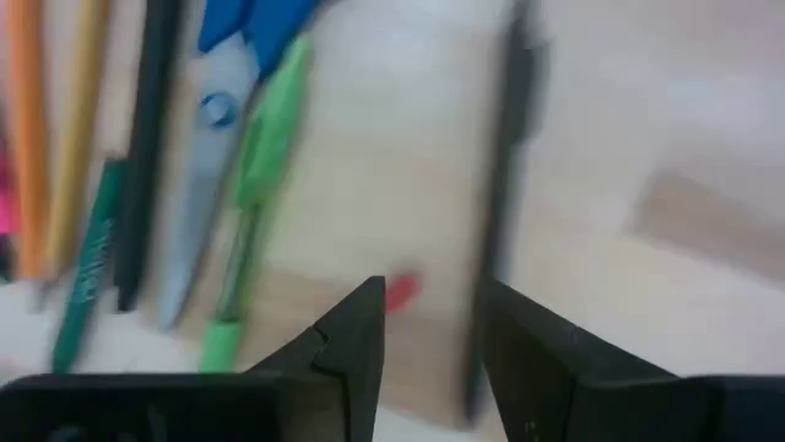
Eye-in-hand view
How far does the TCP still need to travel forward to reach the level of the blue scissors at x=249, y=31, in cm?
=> About 4.1 cm along the axis.
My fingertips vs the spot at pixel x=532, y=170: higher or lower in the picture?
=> The fingertips are lower in the picture.
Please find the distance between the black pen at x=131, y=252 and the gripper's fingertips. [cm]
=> Around 10.5 cm to the black pen at x=131, y=252.
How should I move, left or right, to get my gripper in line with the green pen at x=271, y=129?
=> Left, that's it.
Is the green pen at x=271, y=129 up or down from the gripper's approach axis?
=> In the gripper's own frame, the vertical direction toward the green pen at x=271, y=129 is up.
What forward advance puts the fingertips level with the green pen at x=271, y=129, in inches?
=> Roughly 1.3 in.
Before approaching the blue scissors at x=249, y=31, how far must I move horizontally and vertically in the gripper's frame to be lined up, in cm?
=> You'd move 5.5 cm to the left and 6.9 cm up.
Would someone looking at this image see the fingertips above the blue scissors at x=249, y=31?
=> No.
